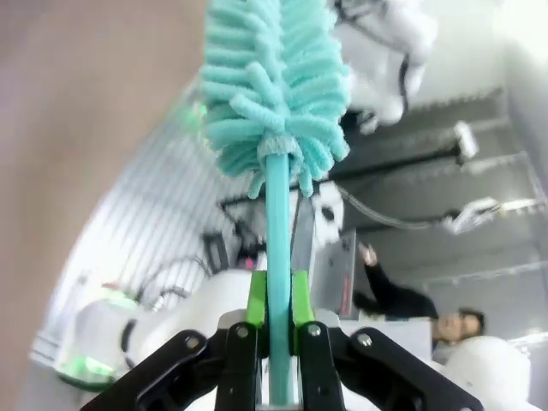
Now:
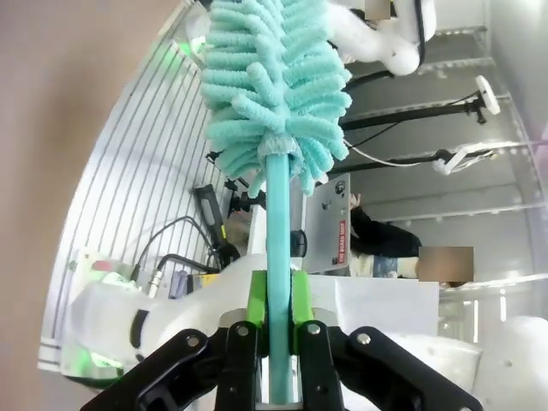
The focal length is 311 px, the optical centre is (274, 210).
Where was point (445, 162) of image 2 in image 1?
[453, 218]
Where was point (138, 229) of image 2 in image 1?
[147, 261]
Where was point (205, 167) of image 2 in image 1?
[217, 216]
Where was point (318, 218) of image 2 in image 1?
[325, 274]
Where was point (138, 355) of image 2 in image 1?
[127, 359]
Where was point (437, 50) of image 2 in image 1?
[455, 113]
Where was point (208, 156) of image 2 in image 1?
[219, 204]
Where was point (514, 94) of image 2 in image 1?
[529, 151]
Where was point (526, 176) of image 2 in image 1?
[542, 233]
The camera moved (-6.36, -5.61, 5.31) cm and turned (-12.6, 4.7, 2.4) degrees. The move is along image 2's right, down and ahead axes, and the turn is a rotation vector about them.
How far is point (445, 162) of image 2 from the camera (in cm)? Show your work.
In image 1: (453, 218)
Lens distortion: too large to triangulate
Estimated depth: about 119.4 cm
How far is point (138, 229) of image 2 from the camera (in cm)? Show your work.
In image 1: (147, 261)
Lens distortion: too large to triangulate
Estimated depth: about 62.0 cm
